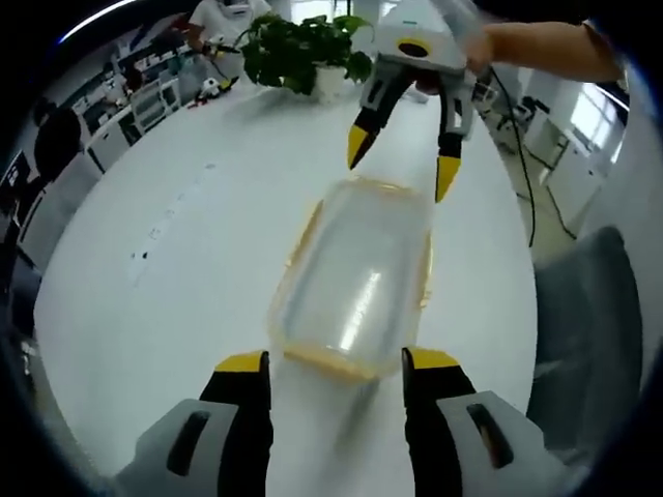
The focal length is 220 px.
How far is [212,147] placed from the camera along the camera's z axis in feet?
1.281

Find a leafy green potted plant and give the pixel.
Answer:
(300, 57)

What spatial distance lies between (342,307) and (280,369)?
0.091 meters

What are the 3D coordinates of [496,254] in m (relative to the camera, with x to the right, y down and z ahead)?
(0.238, 0.007, 0.264)

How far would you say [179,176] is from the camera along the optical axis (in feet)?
1.117

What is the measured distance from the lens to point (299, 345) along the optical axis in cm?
20.0

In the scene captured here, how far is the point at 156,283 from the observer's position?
0.222 meters

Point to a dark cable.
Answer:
(526, 176)

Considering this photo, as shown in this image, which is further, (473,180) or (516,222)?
(473,180)

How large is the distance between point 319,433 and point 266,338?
0.111 metres

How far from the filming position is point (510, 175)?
1.725 metres

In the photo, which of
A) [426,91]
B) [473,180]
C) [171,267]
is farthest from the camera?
[473,180]

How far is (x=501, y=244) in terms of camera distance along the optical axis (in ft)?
0.896

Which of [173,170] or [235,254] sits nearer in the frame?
[235,254]

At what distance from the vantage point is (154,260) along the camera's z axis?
0.240 m

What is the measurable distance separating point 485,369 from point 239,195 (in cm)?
40.7

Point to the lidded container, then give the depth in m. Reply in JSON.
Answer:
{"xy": [357, 274], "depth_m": 0.243}

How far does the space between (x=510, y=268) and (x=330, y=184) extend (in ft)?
0.991

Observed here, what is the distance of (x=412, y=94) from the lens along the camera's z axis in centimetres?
56.2

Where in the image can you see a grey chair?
(580,331)

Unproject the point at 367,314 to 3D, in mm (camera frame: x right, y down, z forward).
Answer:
(32, 67, 219)

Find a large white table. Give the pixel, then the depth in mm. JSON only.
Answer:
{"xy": [155, 311], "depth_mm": 202}
